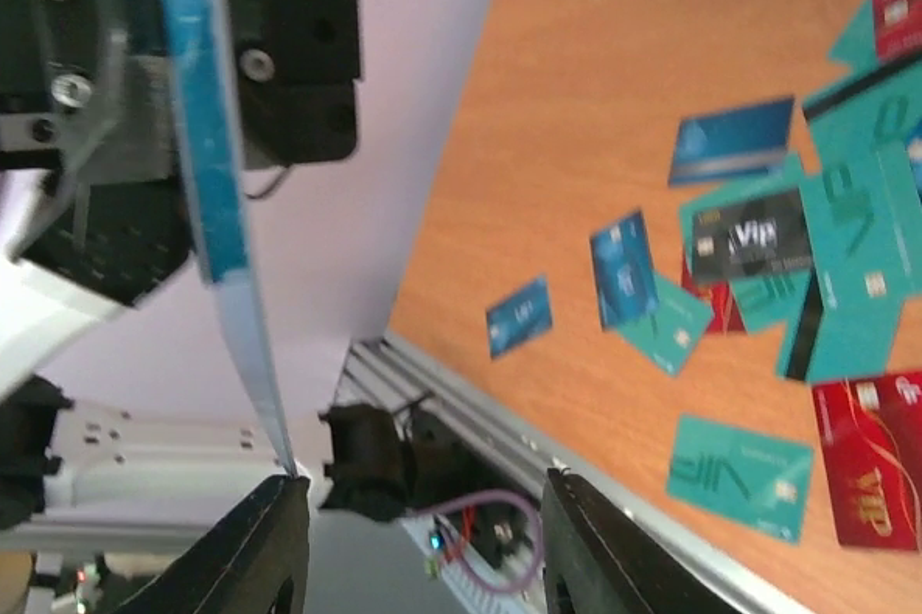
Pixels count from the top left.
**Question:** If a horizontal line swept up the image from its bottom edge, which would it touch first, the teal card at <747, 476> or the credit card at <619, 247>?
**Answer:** The teal card.

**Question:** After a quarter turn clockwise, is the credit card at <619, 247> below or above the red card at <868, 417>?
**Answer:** Above.

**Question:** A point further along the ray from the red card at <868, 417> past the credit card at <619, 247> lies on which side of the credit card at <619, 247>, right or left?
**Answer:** Left.

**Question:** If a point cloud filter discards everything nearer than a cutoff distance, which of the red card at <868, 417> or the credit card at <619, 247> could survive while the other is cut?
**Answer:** The credit card.

